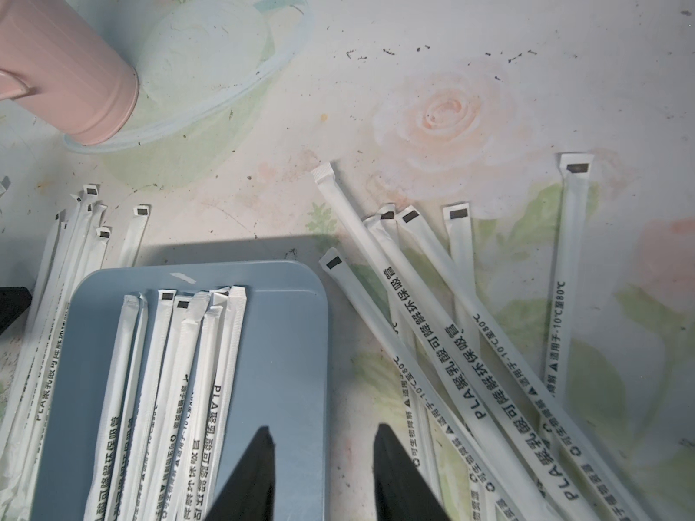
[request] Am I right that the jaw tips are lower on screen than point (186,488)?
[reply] no
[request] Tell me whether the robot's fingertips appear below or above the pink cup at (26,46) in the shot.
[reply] below
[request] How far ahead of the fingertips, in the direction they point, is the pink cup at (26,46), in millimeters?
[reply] 197 mm
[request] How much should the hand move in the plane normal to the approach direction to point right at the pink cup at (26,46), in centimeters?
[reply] 21.5 cm to the left, 12.9 cm up
